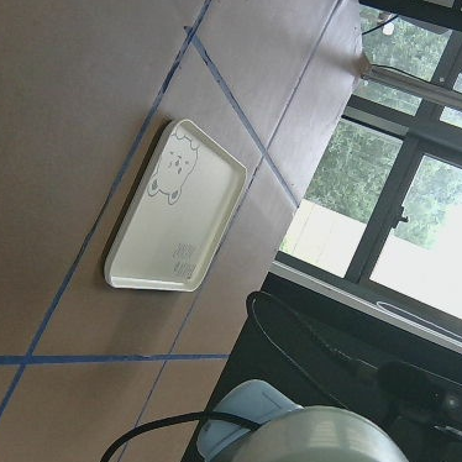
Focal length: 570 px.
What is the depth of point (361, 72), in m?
1.432
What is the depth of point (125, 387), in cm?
86.7
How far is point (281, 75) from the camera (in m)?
0.958
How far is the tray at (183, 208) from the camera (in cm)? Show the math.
Actual size ≈ 22.1 cm
Opposite edges: (147, 288), (211, 141)
Size in the image = √((211 - 147)² + (288 - 141)²) = 160 px
Distance = focal length × actual size / size in the image = 570 × 22.1 / 160 = 78.7 cm
